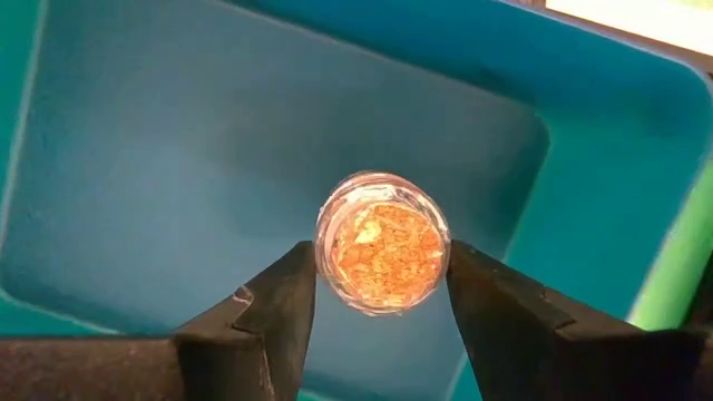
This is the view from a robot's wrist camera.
Q1. What movement along the gripper's own three axes takes its tips to the spice jar seen at <381, 242>?
A1. 3 millimetres left / 8 millimetres up / 3 millimetres back

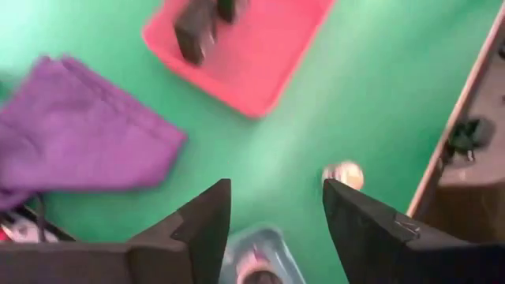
Q2. What movement along the gripper's own three axes takes its tips to the shaker seen at <254, 263>?
[1] 11 millimetres left / 157 millimetres down / 115 millimetres forward
[2] 11 millimetres left / 157 millimetres up / 115 millimetres forward
A2. [1]

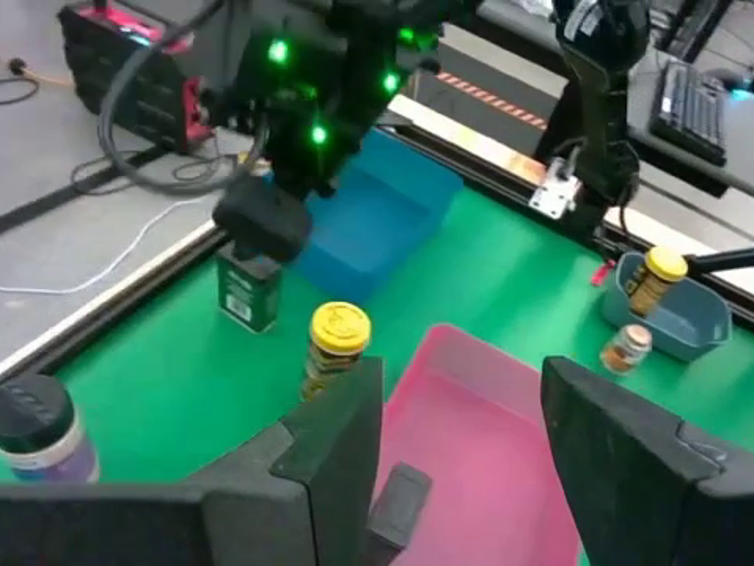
Q3. What movement along the gripper's own three axes takes its tips to the red tray seen at <484, 417>?
[1] 58 millimetres left / 250 millimetres up / 353 millimetres forward
[2] 58 millimetres right / 250 millimetres down / 353 millimetres forward
[3] 58 millimetres right / 250 millimetres up / 353 millimetres forward
[4] 58 millimetres left / 250 millimetres down / 353 millimetres forward
A3. [2]

